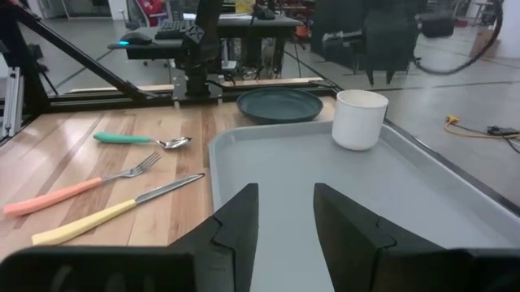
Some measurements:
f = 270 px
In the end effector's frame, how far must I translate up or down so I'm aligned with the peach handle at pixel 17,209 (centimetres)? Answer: You'd move 13.3cm down.
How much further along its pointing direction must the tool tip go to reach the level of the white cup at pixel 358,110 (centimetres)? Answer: About 33.1cm.
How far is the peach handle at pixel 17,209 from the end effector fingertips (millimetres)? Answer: 389mm in a straight line.
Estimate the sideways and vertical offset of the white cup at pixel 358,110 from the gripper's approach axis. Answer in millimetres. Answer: Shift 148mm right and 40mm down.
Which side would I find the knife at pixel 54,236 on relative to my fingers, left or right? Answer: Left for the knife at pixel 54,236.
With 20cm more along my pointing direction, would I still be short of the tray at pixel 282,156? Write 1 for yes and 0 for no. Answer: 1
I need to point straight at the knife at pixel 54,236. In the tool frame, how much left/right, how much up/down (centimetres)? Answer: You'd move 24.3cm left and 14.2cm down.
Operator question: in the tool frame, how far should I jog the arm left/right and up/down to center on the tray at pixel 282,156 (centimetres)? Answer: The gripper should go 2.5cm right and 12.3cm down.
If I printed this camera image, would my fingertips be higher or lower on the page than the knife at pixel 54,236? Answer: In the camera image, the fingertips appear higher than the knife at pixel 54,236.
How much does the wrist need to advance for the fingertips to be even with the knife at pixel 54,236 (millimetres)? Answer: About 144mm.
